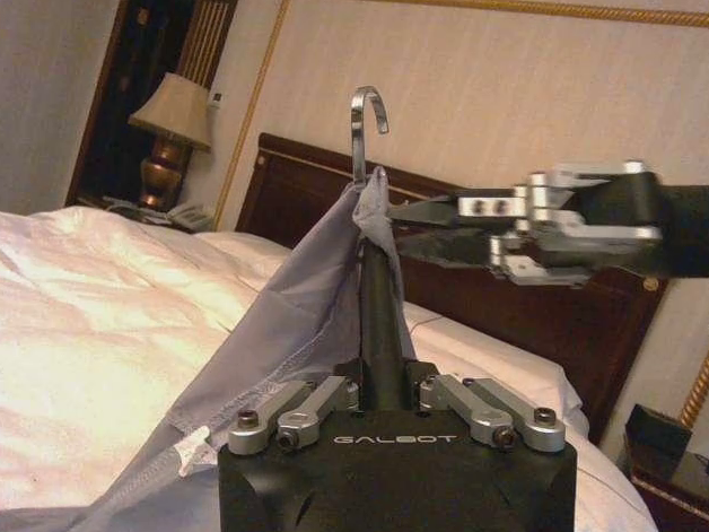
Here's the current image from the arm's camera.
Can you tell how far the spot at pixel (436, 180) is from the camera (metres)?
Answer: About 1.90 metres.
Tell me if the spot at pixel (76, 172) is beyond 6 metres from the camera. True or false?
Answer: False
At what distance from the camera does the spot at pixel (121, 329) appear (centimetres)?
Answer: 81 centimetres from the camera.
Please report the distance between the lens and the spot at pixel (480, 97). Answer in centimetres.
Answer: Close to 190 centimetres.
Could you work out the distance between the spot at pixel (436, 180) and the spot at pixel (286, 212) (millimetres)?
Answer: Just about 808 millimetres.
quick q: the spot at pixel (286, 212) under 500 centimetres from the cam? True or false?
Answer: True
